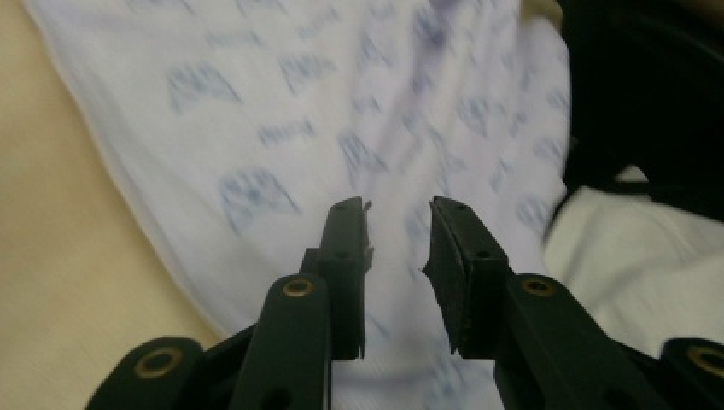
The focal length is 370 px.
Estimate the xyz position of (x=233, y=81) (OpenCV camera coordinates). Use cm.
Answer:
(-5.7, -5.5, 16.4)

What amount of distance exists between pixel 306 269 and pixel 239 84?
115 mm

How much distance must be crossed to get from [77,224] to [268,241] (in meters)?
0.06

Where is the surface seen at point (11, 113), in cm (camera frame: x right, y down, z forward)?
(-12.3, -3.2, 12.9)

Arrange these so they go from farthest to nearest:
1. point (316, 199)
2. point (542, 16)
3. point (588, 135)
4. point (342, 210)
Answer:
point (588, 135) → point (542, 16) → point (316, 199) → point (342, 210)

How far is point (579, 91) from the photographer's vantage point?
431 millimetres

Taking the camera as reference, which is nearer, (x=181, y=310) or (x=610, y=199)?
(x=181, y=310)

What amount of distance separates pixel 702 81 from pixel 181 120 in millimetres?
442

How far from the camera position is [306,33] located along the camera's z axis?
0.20 m

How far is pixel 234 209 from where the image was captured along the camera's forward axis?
12.3 centimetres

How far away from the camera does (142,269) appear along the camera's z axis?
0.338ft

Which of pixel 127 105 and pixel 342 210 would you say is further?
pixel 127 105

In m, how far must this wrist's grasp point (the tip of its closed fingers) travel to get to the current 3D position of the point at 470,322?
0.04

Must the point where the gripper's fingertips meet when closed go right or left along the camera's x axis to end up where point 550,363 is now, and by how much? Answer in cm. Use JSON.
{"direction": "right", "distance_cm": 1.8}

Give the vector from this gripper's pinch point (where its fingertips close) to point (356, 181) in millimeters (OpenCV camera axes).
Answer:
(-12, -18, 55)

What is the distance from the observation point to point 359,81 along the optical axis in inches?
7.77

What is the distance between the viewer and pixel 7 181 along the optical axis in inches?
4.65

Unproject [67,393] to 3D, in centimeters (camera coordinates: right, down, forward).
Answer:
(-7.7, 4.9, 9.7)

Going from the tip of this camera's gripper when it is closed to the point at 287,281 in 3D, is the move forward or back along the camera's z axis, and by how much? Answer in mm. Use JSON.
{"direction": "back", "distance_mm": 42}

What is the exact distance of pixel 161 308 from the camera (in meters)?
0.10

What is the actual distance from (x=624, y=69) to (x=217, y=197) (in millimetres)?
437

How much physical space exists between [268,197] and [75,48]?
8.3 centimetres

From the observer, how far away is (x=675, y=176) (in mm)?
425

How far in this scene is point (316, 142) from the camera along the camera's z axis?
166mm

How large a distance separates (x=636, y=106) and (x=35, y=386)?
1.675 feet

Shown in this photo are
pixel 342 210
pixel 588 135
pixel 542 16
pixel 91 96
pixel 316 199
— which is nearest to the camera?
pixel 342 210

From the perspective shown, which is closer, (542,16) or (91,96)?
(91,96)
